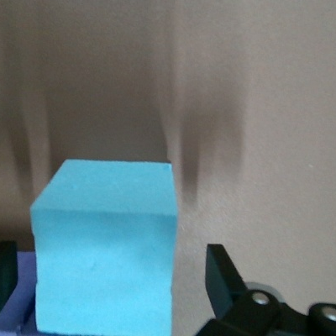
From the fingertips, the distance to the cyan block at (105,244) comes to 2 inches.
